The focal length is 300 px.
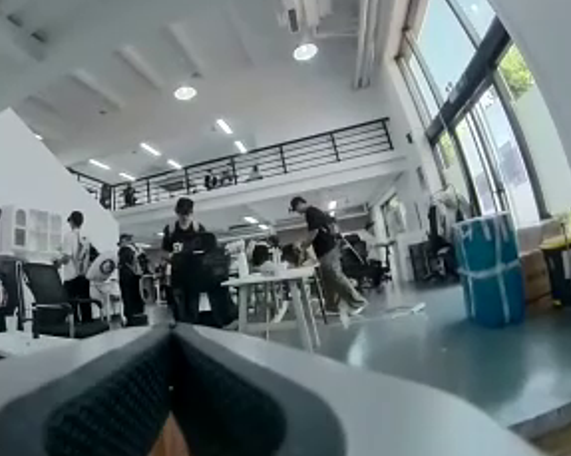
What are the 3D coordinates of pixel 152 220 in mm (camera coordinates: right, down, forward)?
(-2809, -115, 6012)

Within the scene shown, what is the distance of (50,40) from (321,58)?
6558 mm

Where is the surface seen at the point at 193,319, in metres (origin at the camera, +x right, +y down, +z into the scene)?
(-0.774, 0.843, 2.606)

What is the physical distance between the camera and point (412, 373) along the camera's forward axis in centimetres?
210.4

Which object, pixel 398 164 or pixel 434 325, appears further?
pixel 398 164

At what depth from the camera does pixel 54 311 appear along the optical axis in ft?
6.328

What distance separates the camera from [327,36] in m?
5.909

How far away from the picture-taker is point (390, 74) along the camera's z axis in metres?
6.438

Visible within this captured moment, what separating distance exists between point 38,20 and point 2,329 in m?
2.300

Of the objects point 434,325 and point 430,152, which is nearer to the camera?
point 434,325

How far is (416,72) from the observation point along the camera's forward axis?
602.0 centimetres

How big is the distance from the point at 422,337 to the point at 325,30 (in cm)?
595.0

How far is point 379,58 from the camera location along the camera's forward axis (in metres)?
6.575

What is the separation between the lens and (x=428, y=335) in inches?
114.21

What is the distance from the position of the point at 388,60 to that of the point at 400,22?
3.766 ft

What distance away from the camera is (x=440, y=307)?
12.832ft

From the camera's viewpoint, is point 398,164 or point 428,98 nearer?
point 428,98

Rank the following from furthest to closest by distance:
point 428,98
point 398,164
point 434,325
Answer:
1. point 398,164
2. point 428,98
3. point 434,325

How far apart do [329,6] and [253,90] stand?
256.5 cm

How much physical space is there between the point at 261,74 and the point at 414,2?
369.6 centimetres

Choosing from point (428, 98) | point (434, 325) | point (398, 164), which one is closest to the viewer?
point (434, 325)

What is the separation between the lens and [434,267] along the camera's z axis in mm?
6219

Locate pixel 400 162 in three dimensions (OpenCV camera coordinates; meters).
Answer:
(2.668, -1.405, 6.995)
